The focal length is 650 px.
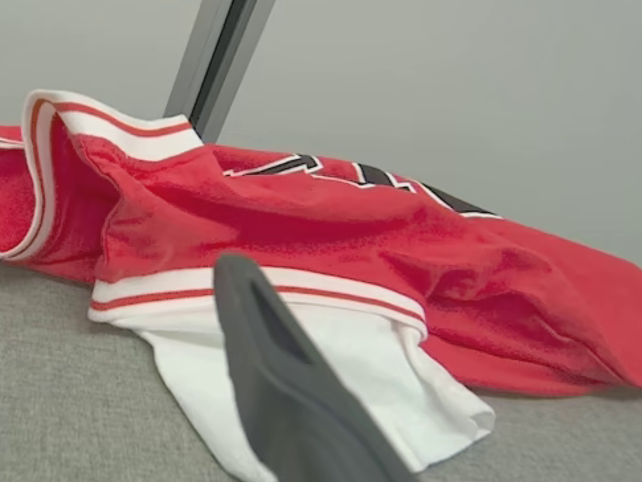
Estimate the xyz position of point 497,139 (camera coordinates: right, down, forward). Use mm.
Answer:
(197, -119, 851)

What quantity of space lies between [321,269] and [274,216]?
0.032 meters

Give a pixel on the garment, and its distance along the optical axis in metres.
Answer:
[315, 260], 0.300 metres

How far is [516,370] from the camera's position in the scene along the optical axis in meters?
0.332

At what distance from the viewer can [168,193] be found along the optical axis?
25.3 cm

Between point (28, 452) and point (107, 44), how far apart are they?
509mm

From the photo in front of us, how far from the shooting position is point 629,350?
0.366 meters

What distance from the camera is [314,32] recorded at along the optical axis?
691 millimetres

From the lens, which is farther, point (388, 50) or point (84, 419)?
point (388, 50)

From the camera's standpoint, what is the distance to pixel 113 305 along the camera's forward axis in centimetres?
23.3

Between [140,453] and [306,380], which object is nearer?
[306,380]

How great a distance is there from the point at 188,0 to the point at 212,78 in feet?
0.349

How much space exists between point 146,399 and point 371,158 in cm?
61.2

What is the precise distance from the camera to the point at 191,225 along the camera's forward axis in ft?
0.835

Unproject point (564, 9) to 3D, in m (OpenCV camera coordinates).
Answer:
(0.247, -0.244, 0.779)

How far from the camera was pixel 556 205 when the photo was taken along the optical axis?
0.949 m

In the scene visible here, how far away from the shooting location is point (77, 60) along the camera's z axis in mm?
602

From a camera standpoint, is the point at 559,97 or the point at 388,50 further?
the point at 559,97
